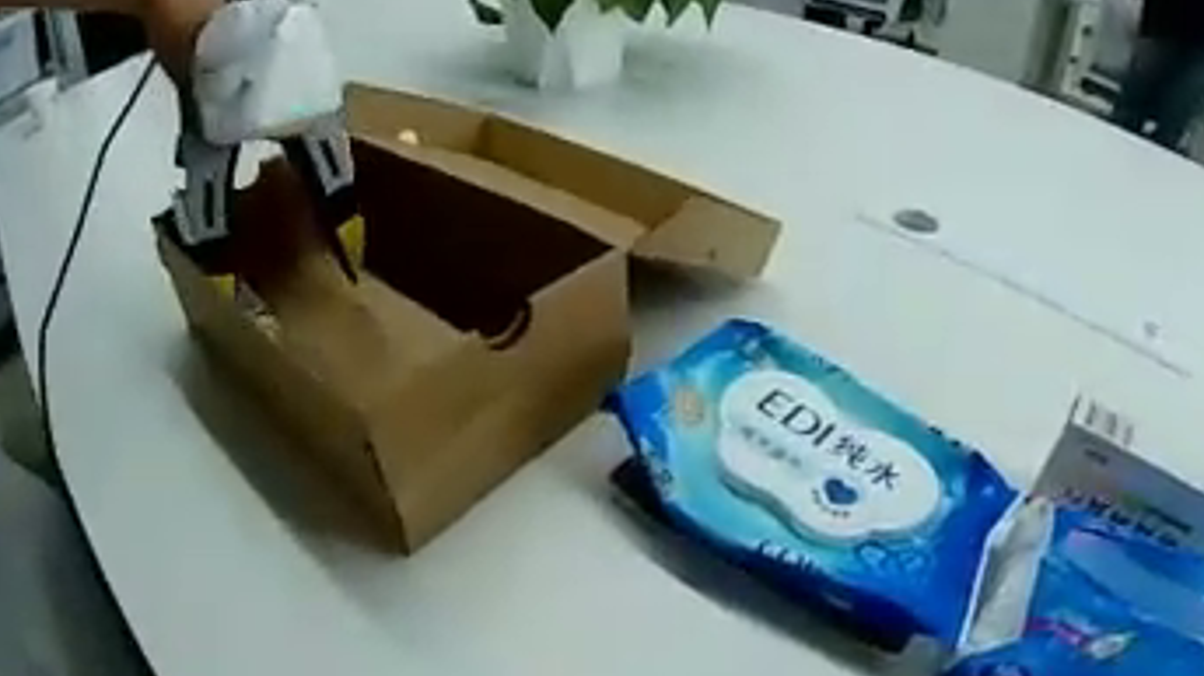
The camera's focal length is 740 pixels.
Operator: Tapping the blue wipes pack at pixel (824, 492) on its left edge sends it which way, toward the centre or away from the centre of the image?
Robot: away from the centre
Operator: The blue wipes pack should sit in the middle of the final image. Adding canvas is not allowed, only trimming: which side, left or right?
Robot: left
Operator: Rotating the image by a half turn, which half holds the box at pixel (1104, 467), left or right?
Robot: left
